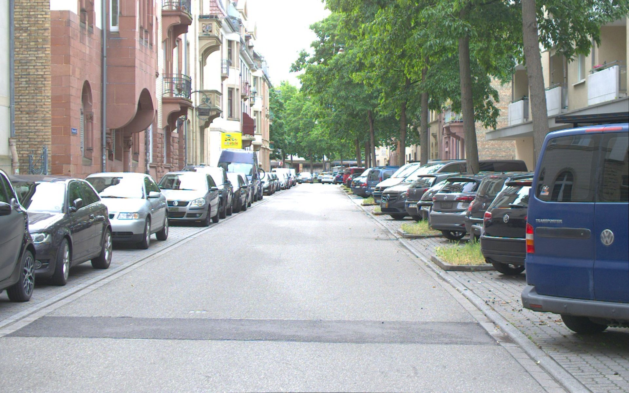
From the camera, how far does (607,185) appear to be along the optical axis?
9187 millimetres

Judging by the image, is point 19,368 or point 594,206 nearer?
point 19,368

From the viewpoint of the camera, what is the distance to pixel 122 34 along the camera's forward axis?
33.1 m

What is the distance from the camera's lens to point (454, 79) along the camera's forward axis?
4018 cm

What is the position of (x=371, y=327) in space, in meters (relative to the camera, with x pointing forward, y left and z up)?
(10.99, -0.58, -1.31)

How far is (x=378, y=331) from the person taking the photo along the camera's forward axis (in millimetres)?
10697

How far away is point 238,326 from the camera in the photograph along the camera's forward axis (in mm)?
10968

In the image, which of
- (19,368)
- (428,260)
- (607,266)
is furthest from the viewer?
(428,260)

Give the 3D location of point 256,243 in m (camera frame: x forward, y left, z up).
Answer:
(23.12, 1.15, -1.04)

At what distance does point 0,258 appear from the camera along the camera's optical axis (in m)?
11.3

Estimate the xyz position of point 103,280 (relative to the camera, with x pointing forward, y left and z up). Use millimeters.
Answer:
(15285, 2847, -1190)

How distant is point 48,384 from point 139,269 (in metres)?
9.08

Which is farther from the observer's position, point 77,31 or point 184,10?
point 184,10

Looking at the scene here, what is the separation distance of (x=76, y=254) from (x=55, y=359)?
591cm

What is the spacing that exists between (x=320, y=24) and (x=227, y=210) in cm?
4692

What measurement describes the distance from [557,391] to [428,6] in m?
20.8

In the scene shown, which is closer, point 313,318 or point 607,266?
point 607,266

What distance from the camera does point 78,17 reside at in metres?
29.2

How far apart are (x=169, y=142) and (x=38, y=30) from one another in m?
16.1

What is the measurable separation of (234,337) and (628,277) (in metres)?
3.55

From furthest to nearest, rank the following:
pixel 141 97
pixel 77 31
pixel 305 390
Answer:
pixel 141 97 > pixel 77 31 > pixel 305 390

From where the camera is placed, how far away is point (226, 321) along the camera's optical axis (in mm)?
11372

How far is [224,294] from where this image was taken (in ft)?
45.0
